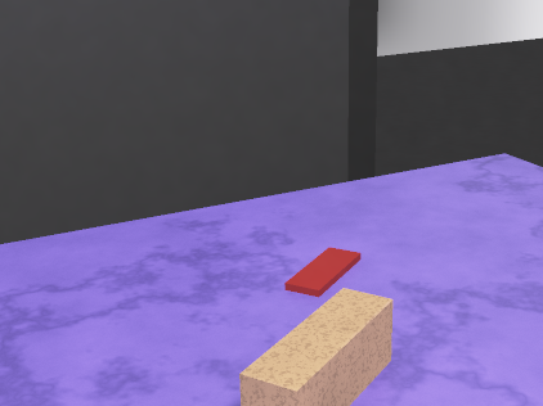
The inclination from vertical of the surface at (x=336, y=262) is 89 deg.
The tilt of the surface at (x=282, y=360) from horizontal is 0 deg.
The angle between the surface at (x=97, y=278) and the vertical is 90 deg.
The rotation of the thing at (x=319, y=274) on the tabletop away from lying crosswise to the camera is 61 deg.
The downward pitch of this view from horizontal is 20 deg.
